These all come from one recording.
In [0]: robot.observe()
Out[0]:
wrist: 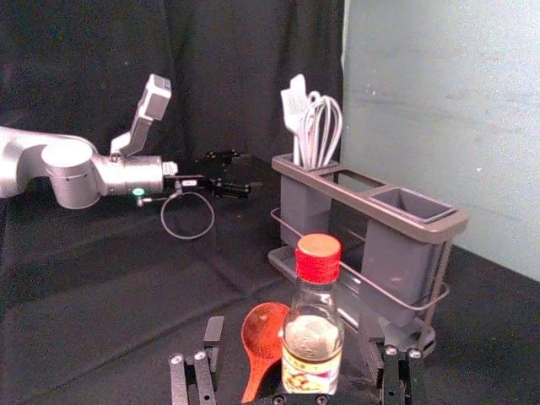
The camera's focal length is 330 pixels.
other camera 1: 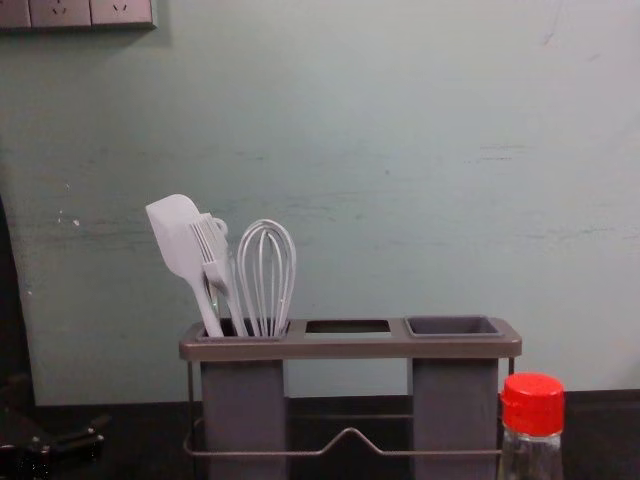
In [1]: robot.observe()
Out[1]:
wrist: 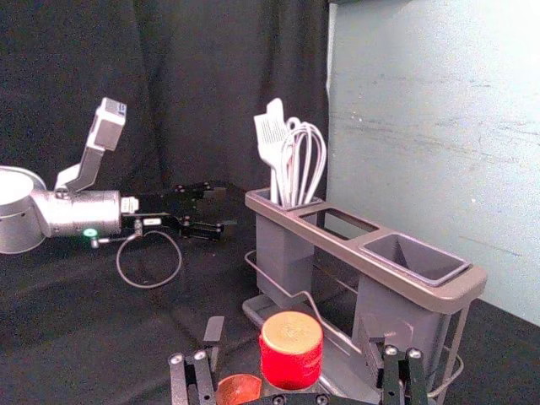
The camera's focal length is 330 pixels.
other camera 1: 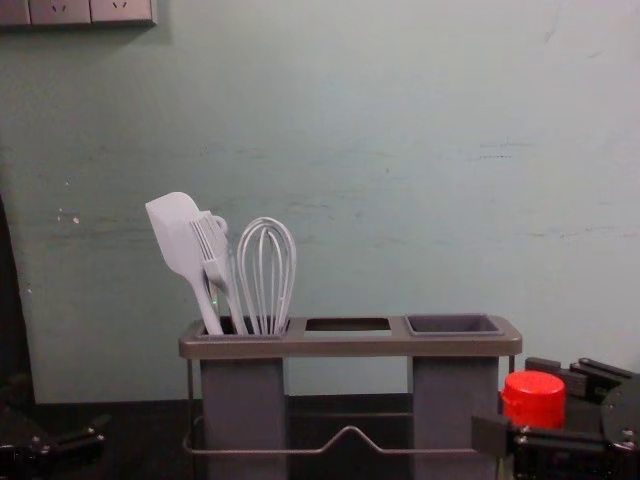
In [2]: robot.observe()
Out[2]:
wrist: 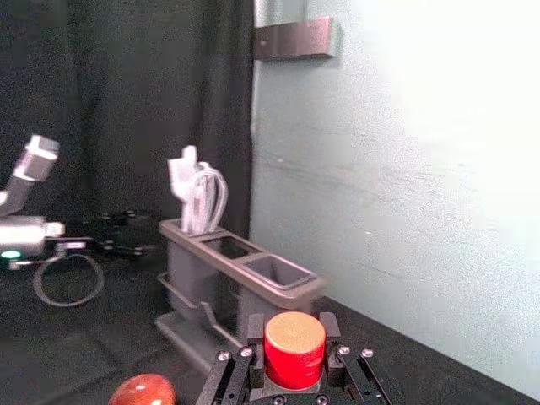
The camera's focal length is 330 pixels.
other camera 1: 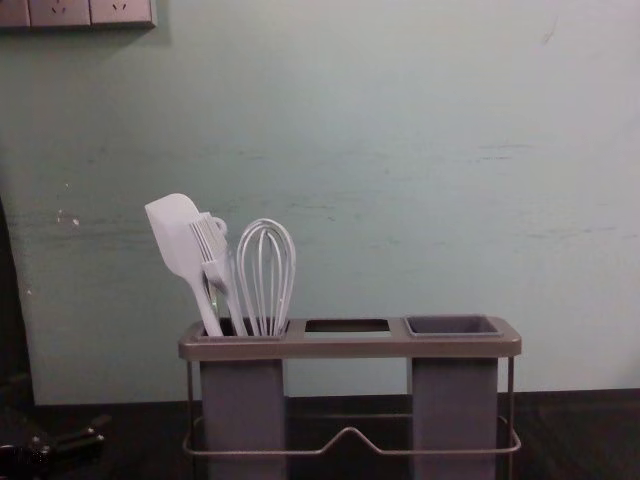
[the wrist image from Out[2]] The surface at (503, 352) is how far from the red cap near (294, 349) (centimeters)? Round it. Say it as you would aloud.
seventy-nine centimetres
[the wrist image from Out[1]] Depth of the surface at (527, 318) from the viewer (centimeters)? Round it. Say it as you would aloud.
sixty-nine centimetres
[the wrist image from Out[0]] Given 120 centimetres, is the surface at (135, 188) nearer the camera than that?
yep
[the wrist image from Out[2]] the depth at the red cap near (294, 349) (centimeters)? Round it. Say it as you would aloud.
thirteen centimetres
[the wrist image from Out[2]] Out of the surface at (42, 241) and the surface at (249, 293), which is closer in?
the surface at (249, 293)
